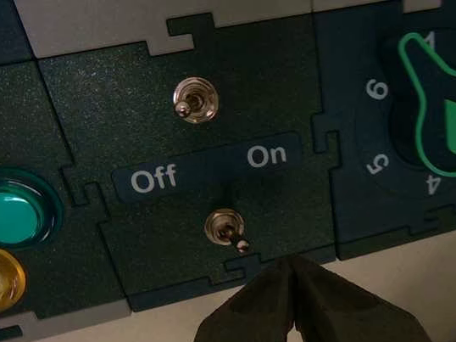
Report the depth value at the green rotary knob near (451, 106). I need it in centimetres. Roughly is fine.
Its depth is about 14 cm.
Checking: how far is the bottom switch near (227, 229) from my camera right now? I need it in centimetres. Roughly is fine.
Somewhere near 16 cm.
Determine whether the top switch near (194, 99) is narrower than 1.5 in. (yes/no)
Yes.
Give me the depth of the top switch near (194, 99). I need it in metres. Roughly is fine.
Looks like 0.14 m.
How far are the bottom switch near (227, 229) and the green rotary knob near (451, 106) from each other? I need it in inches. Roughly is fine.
Just about 4 in.
